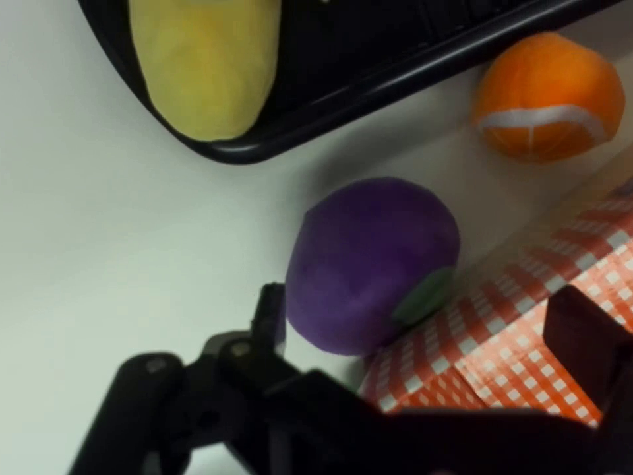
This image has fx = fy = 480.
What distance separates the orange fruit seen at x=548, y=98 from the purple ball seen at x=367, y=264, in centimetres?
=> 9
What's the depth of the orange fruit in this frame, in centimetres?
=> 18
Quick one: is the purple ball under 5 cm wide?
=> No
